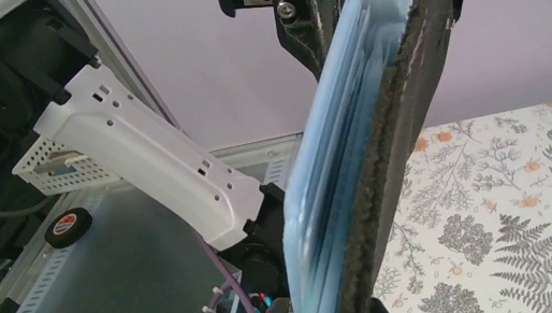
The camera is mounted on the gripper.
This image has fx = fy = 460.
point (126, 22) depth from viewpoint	69.8 cm
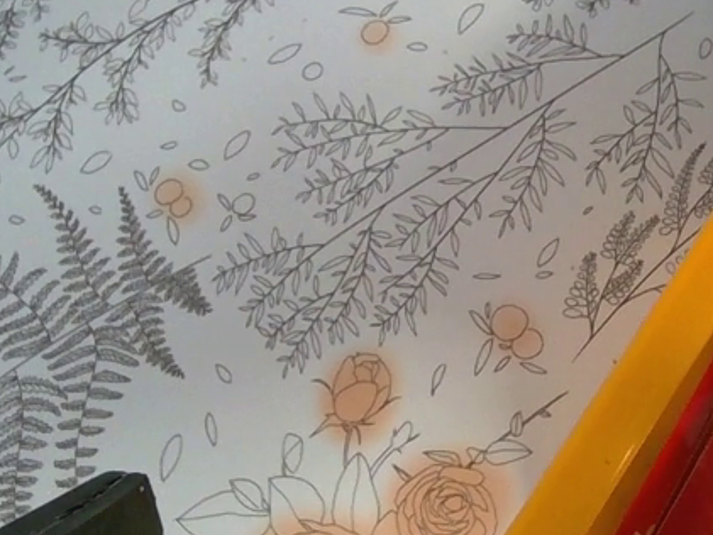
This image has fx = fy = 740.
point (679, 368) depth from viewpoint	11.1 cm
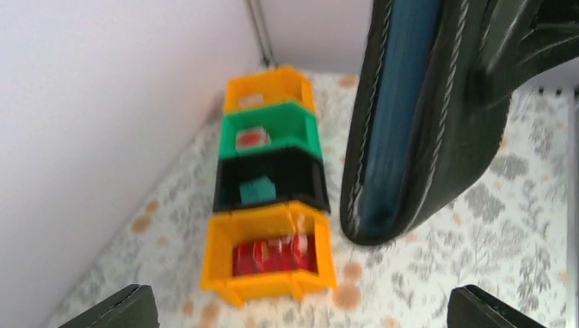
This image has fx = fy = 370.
point (226, 319) depth from viewpoint	53.9 cm
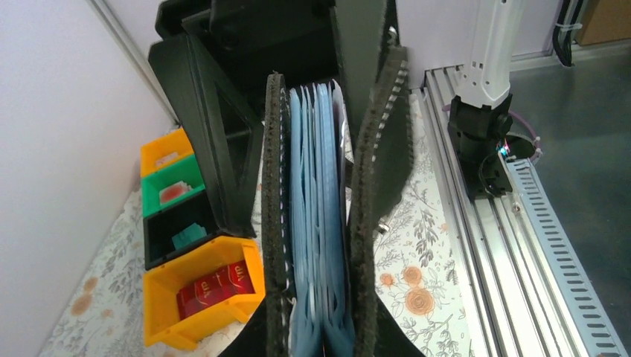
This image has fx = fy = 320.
point (434, 255) depth from viewpoint	50.8 cm
